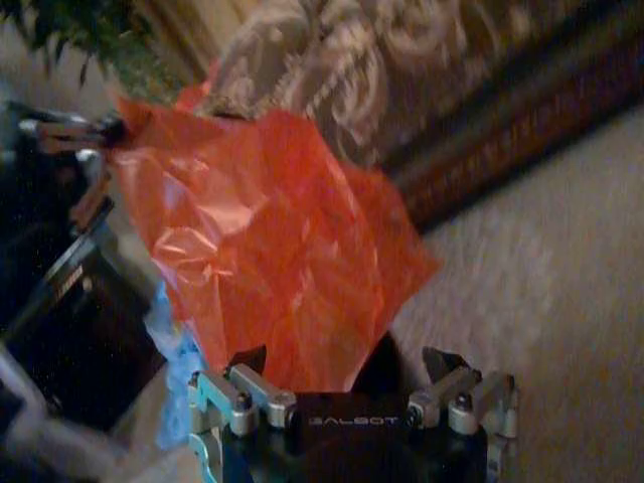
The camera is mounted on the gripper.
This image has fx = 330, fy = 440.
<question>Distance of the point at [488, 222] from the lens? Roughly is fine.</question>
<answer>Approximately 78 cm.</answer>
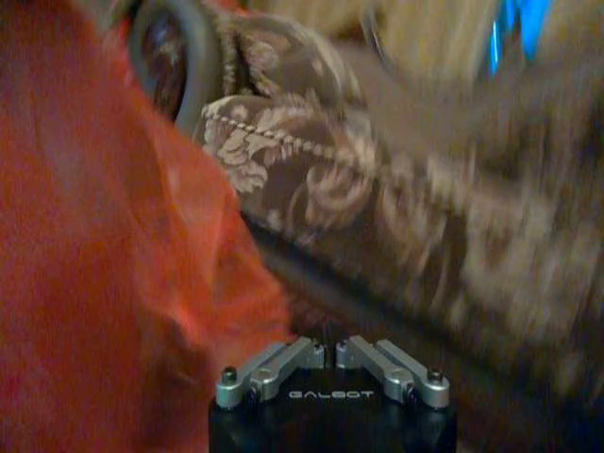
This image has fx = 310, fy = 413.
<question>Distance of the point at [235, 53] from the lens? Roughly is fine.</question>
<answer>Approximately 83 cm.</answer>
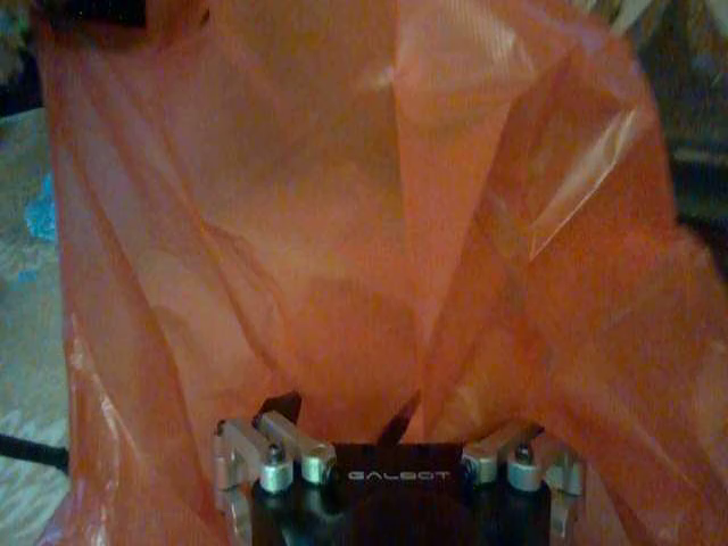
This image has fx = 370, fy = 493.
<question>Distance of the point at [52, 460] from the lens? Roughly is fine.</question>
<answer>Approximately 52 cm.</answer>
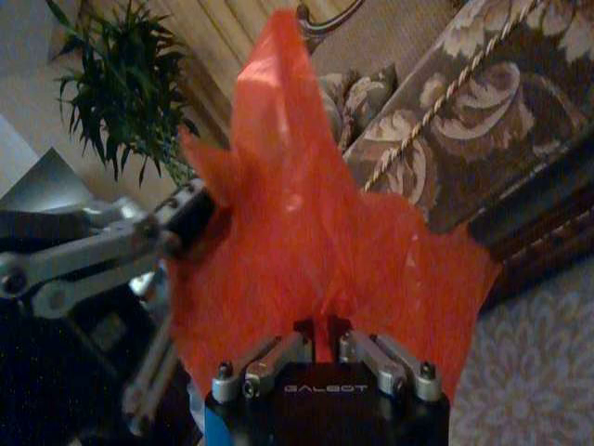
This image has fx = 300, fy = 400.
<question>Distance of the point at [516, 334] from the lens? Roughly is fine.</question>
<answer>Approximately 66 cm.</answer>
